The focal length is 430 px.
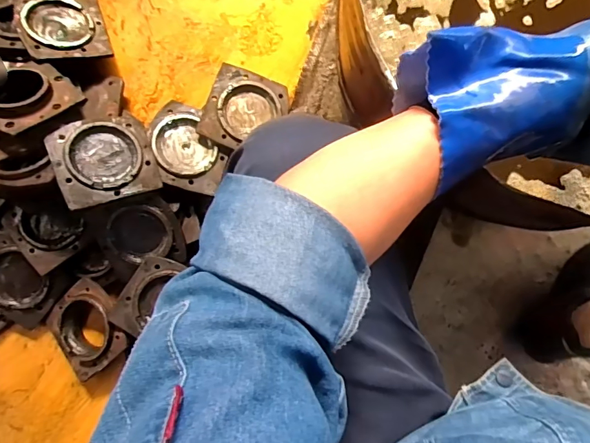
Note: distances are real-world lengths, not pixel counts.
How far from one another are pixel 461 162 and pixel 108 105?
807mm

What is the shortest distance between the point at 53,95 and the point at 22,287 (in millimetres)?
475

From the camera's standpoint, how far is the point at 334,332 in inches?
10.08

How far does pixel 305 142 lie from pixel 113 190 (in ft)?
1.861

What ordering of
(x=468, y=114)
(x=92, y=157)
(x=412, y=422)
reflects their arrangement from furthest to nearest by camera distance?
1. (x=92, y=157)
2. (x=412, y=422)
3. (x=468, y=114)

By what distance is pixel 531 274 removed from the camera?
0.813m

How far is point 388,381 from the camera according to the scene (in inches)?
14.19

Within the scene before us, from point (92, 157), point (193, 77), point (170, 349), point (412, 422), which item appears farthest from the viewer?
point (193, 77)

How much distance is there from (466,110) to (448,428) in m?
0.248

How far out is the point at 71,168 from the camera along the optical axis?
2.584 ft

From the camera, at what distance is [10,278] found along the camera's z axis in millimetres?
1013

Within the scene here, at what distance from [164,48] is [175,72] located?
0.188ft

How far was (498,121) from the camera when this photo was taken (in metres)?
0.290

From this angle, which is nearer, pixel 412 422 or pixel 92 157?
pixel 412 422

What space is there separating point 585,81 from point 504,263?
1.911 feet

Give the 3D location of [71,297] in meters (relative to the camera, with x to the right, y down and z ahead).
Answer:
(-0.492, 0.167, 0.955)

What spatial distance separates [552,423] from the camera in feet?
1.023

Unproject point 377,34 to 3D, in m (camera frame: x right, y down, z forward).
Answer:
(0.105, -0.236, 0.546)

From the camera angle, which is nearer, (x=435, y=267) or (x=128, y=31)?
(x=435, y=267)

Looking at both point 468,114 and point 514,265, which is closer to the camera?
point 468,114

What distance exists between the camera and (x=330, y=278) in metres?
0.253

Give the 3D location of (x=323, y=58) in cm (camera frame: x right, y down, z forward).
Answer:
(5.7, -32.4, 86.1)

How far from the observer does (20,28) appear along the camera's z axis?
0.853 metres
